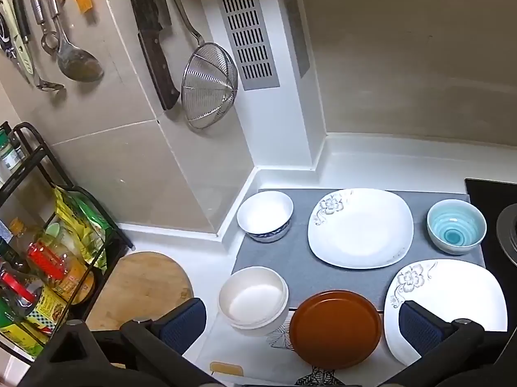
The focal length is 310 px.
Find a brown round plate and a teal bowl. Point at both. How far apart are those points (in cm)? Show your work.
Brown round plate: at (336, 333), depth: about 47.7 cm
Teal bowl: at (456, 226), depth: about 56.9 cm
Difference in the image plane: about 31.1 cm
Depth difference = 56.9 - 47.7 = 9.2 cm
Total distance = sqrt(difference in the image plane^2 + depth difference^2) = sqrt(31.1^2 + 9.2^2) = 32.4 cm
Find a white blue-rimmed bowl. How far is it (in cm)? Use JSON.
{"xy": [265, 215], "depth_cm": 62.6}
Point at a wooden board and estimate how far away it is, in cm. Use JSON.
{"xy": [141, 283], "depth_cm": 61.8}
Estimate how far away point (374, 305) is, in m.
0.505
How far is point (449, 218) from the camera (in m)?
0.572
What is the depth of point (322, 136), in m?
0.754
